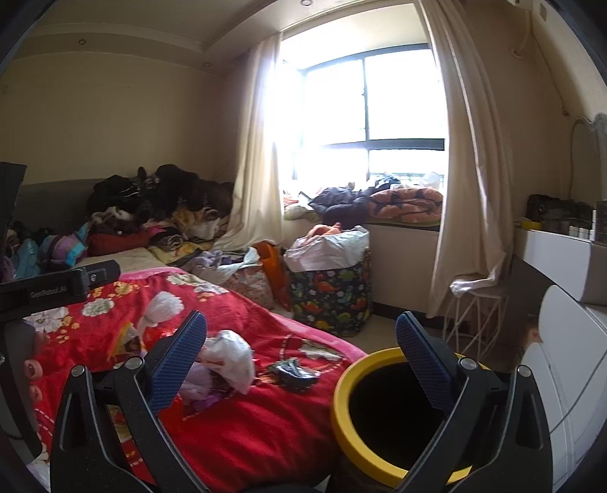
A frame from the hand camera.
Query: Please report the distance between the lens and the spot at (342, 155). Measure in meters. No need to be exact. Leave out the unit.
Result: 2.30
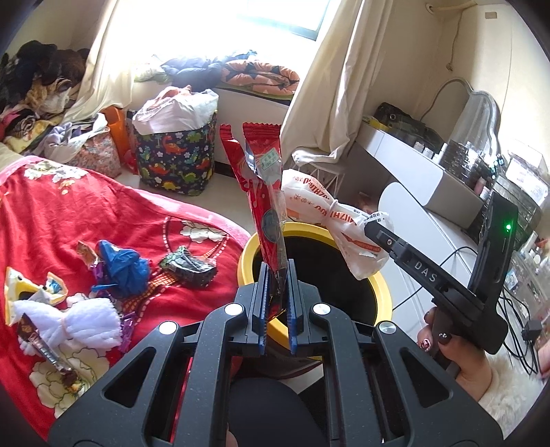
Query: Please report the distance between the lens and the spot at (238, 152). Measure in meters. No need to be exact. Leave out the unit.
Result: 0.09
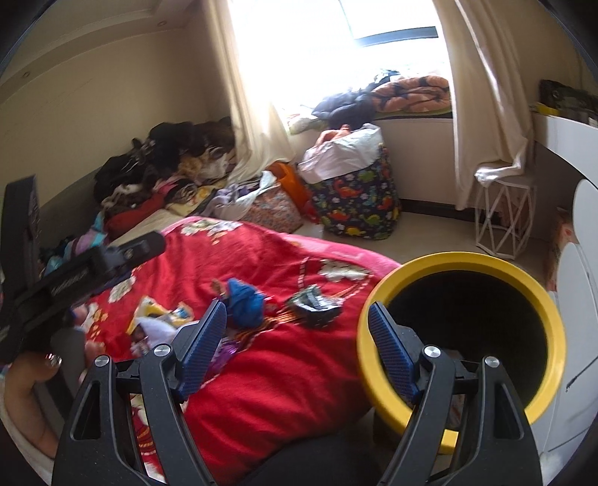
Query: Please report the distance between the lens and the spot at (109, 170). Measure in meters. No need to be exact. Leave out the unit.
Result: 1.34
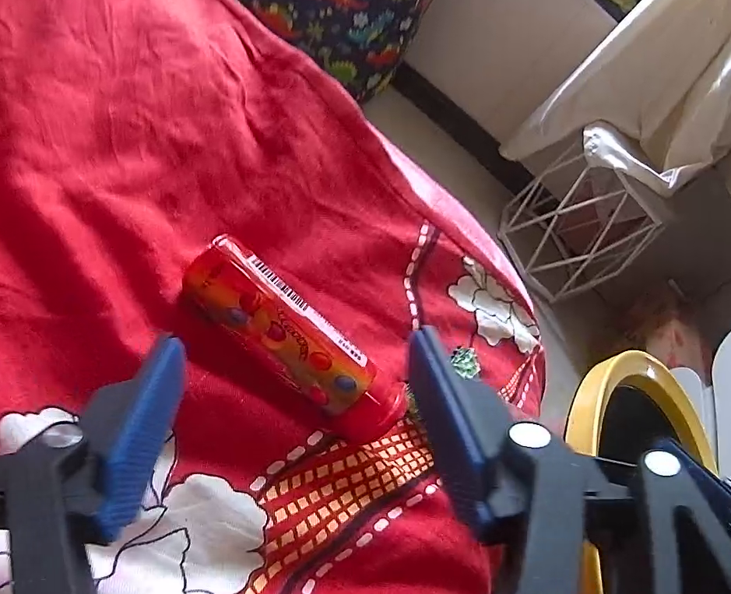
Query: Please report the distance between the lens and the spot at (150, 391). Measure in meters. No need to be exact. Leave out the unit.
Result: 0.09
